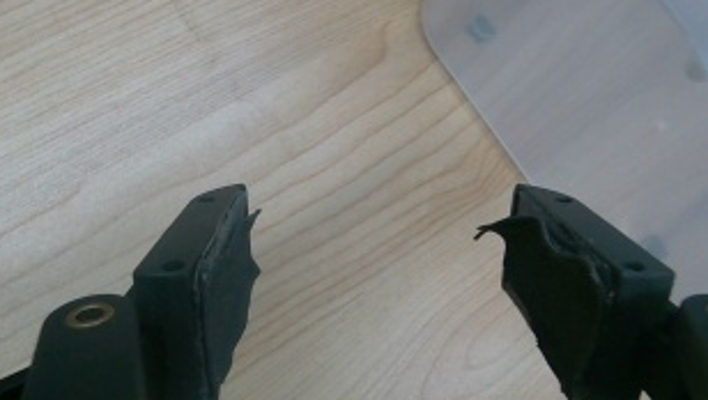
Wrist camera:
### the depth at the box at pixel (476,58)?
Somewhere near 19.4 cm.

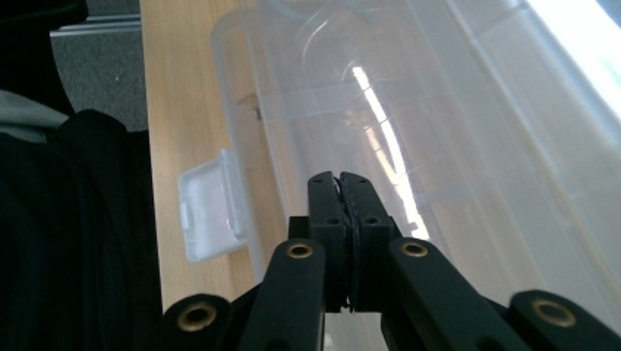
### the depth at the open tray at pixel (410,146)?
Somewhere near 27.6 cm.

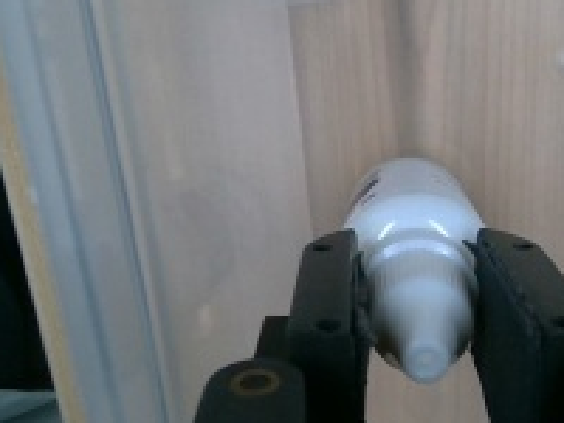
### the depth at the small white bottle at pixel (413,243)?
Somewhere near 10.2 cm.

